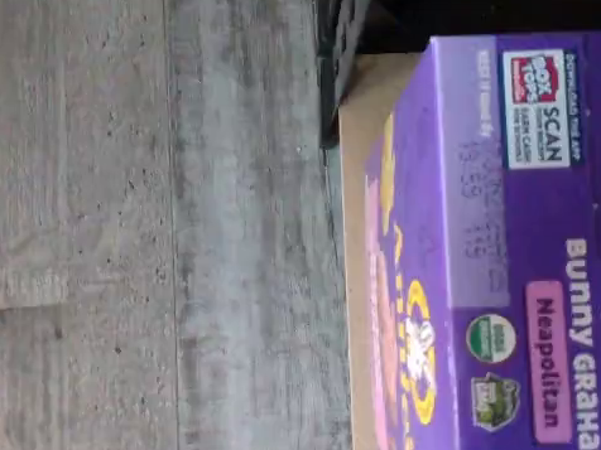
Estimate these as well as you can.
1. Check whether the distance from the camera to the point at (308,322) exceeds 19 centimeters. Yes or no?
Yes.
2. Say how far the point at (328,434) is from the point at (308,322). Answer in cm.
Looks like 6.1 centimeters.
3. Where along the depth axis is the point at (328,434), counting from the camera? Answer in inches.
Depth: 16.5 inches.
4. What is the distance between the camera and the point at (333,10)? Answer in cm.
Somewhere near 37.0 centimeters.
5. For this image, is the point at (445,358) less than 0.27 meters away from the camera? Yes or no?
Yes.
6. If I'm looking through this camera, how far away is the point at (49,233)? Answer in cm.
Approximately 42.1 centimeters.
